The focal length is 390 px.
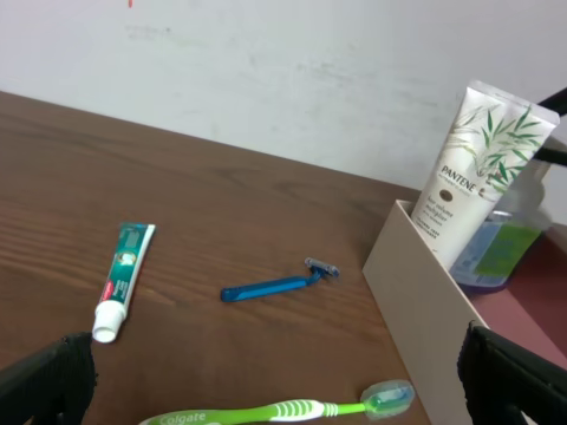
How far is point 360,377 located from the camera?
0.30m

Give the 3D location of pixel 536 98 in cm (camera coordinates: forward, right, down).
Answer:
(57.6, 37.4, -16.9)

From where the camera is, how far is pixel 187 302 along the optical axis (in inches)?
12.47

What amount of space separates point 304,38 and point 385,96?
0.15m

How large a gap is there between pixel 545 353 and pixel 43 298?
455 mm

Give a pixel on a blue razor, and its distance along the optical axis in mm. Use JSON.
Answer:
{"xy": [279, 285], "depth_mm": 353}

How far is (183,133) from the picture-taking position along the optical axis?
23.63 inches

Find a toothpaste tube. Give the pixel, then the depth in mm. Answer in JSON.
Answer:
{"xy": [125, 281], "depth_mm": 292}

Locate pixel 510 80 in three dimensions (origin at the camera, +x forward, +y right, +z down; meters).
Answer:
(0.562, 0.328, -0.190)

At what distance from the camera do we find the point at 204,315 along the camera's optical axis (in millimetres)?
311

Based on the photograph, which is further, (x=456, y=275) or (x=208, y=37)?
(x=208, y=37)

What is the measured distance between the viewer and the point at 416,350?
0.30 meters

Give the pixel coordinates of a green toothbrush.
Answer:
[279,410]

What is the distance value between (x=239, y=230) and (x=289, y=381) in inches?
7.25

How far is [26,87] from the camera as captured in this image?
55.8cm

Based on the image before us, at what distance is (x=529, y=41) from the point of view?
1.752 ft

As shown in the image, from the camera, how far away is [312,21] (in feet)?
1.70

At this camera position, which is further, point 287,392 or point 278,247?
point 278,247

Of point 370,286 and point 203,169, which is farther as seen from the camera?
point 203,169

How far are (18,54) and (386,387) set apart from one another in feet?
2.06
